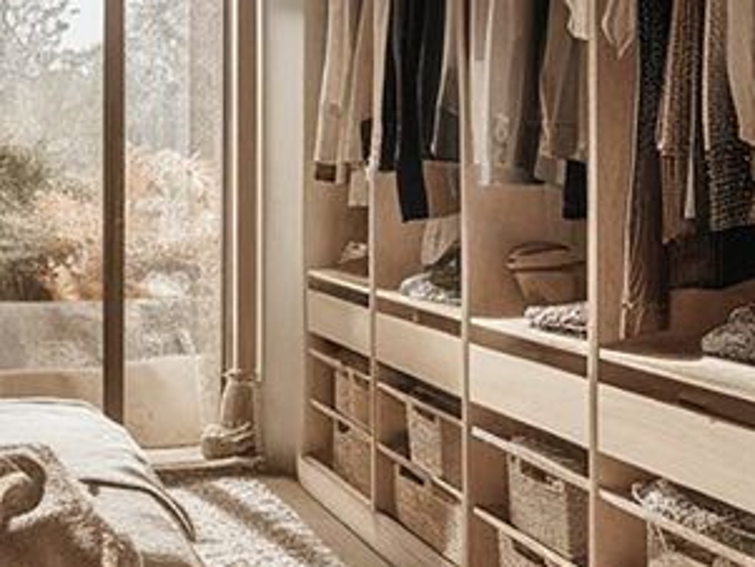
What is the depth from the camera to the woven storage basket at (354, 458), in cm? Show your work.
Edges: (334, 417), (368, 499)
True span across the view ≈ 28.4 cm
Span in pixels = √((368 − 334)² + (499 − 417)²) = 89 px
Focal length ≈ 1820 px
Distance from the camera = focal length × true span ÷ span in pixels = 1820 × 28.4 ÷ 89 = 580.8 cm
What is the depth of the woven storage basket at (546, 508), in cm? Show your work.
Edges: (508, 452), (586, 564)
True span across the view ≈ 30.4 cm
Span in pixels = √((586 − 508)² + (564 − 452)²) = 136 px
Distance from the camera = focal length × true span ÷ span in pixels = 1820 × 30.4 ÷ 136 = 406.8 cm
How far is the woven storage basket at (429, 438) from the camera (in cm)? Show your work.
Edges: (409, 398), (457, 488)
True span across the view ≈ 27.2 cm
Span in pixels = √((457 − 409)² + (488 − 398)²) = 102 px
Distance from the camera = focal length × true span ÷ span in pixels = 1820 × 27.2 ÷ 102 = 485.3 cm
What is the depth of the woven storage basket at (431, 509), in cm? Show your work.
Edges: (395, 465), (458, 565)
True span across the view ≈ 32.1 cm
Span in pixels = √((458 − 395)² + (565 − 465)²) = 118 px
Distance from the camera = focal length × true span ÷ span in pixels = 1820 × 32.1 ÷ 118 = 495.1 cm
